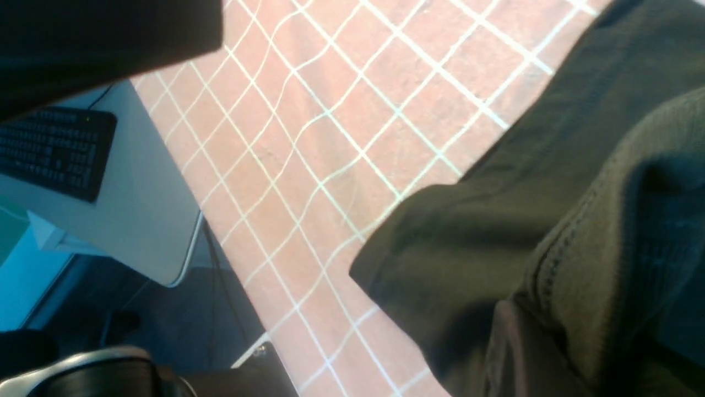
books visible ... False
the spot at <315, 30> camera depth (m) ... 0.416
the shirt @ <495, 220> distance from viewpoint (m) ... 0.271
